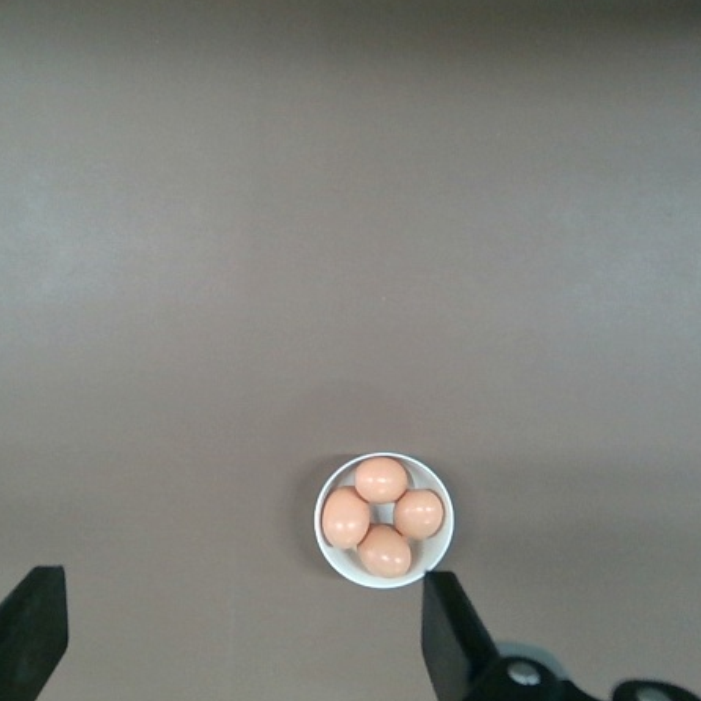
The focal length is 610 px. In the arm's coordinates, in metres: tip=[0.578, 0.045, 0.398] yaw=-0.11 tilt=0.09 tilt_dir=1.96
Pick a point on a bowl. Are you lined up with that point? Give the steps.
Bowl: pixel (319, 527)
Where the gripper would land: (293, 411)
Gap right in the picture: about 0.023 m
Gap up in the picture: about -0.097 m
Picture right, in the arm's axes = (cos(yaw), sin(yaw)) = (cos(-0.11), sin(-0.11)) = (0.994, -0.110)
Picture up, in the arm's axes = (-sin(yaw), cos(yaw)) = (0.110, 0.994)
Move = gap right * picture right + gap up * picture up = 0.023 * (0.994, -0.110) + (-0.097) * (0.110, 0.994) = (0.012, -0.099) m
New position = tip + move = (0.578, 0.045) + (0.012, -0.099) = (0.590, -0.054) m
Distance to move = sqrt(0.012^2 + (-0.099)^2) = 0.100 m
Lined up (within 0.02 m)? 0.100 >= 0.02, so no
